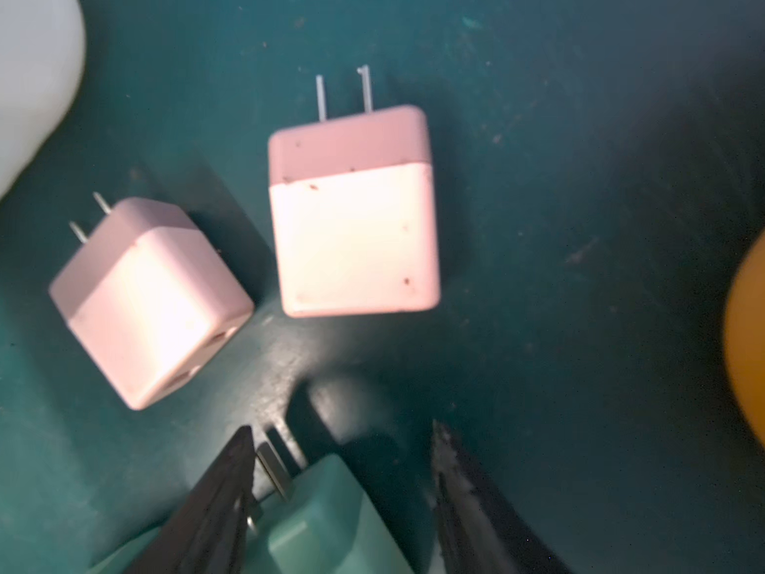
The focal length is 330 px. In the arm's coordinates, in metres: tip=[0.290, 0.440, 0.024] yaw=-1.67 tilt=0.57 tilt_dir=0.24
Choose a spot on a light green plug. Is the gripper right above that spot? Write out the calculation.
Light green plug: pixel (324, 525)
Going straight down, the gripper lands at: (356, 441)
Offset right in the image ≈ -0.004 m
Offset up in the image ≈ -0.008 m
Image right, in the arm's axes = (cos(yaw), sin(yaw)) = (cos(-1.67), sin(-1.67)) = (-0.099, -0.995)
Image up, in the arm's axes = (-sin(yaw), cos(yaw)) = (0.995, -0.099)
Move = offset right * image right + offset up * image up = -0.004 * (-0.099, -0.995) + (-0.008) * (0.995, -0.099) = (-0.008, 0.005) m
Target = tip + move = (0.290, 0.440) + (-0.008, 0.005) = (0.282, 0.445) m
Length of the move = sqrt((-0.008)^2 + 0.005^2) = 0.009 m
Lined up (within 0.02 m)? 0.009 < 0.02, so yes
